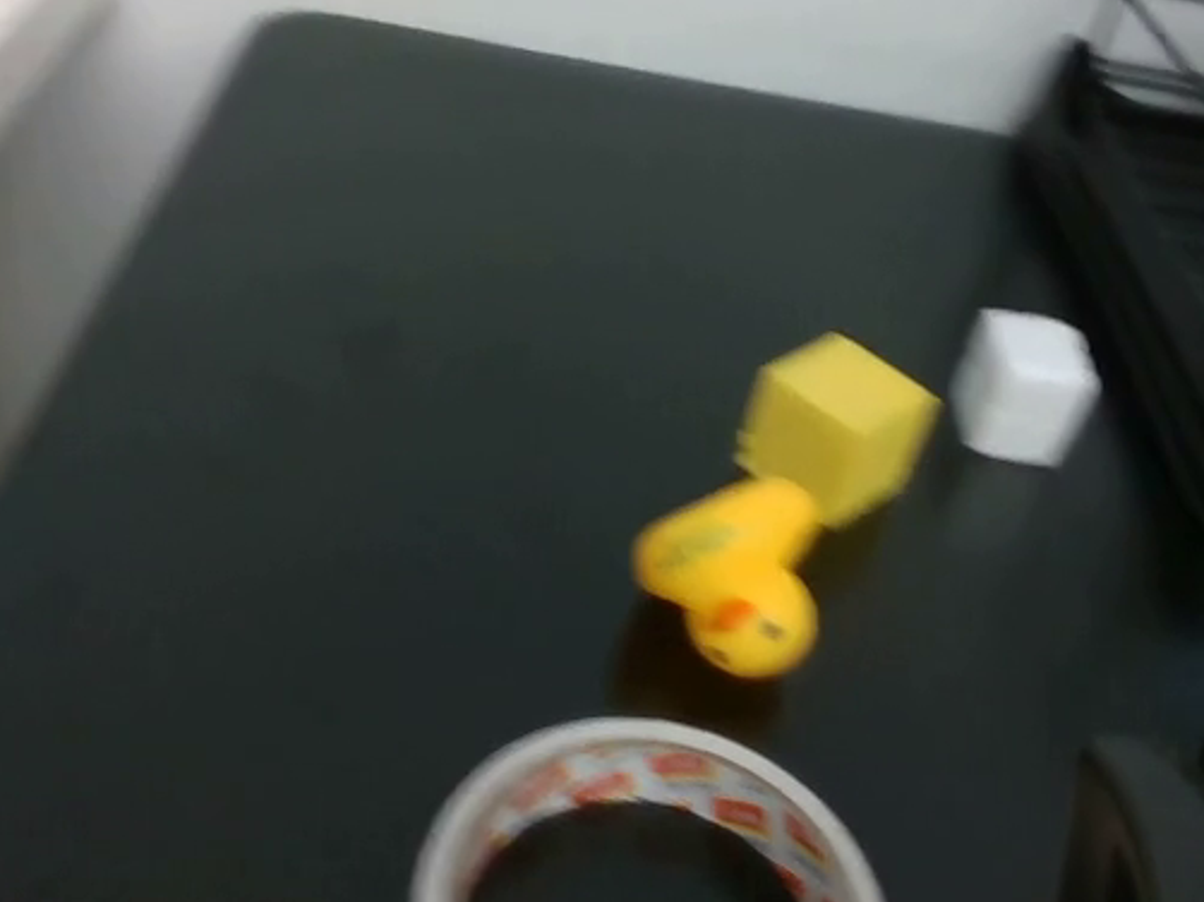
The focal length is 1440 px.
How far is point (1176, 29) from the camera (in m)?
0.70
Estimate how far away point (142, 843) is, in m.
0.31
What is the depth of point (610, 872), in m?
0.32
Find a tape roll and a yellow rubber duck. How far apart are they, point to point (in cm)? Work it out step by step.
Tape roll: pixel (593, 761), depth ≈ 33.4 cm
Yellow rubber duck: pixel (720, 557), depth ≈ 37.4 cm
Gap in the image plane ≈ 5.5 cm
Depth gap = 37.4 − 33.4 = 4.0 cm
Total distance = √(gap in the image plane² + depth gap²) = √(5.5² + 4.0²) = 6.8 cm
